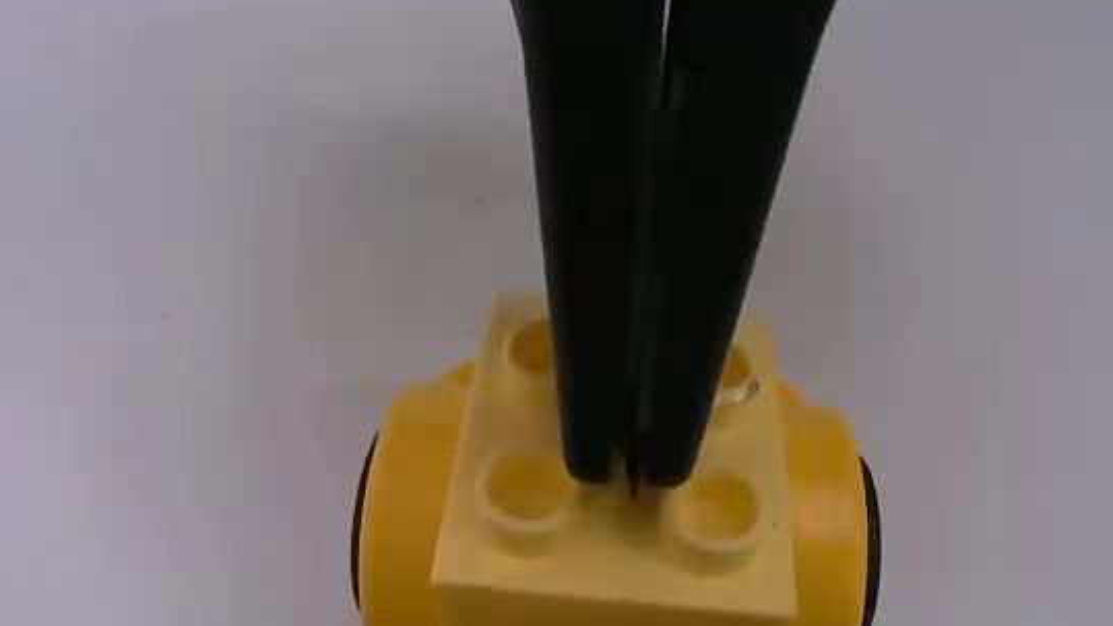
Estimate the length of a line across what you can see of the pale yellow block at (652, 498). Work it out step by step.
Real span ≈ 3.2 cm
Edge pixels: (454, 473), (792, 516)
Span in pixels = √((792 - 454)² + (516 - 473)²) = 341 px
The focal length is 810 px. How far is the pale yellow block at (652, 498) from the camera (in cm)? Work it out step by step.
Distance = focal length · real span / span in pixels = 810 · 3.2 / 341 = 7.6 cm
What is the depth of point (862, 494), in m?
0.09
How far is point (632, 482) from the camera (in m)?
0.07
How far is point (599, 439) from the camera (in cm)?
6.8
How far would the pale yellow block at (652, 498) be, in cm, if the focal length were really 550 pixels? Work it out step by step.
Distance = focal length · real span / span in pixels = 550 · 3.2 / 341 = 5.2 cm
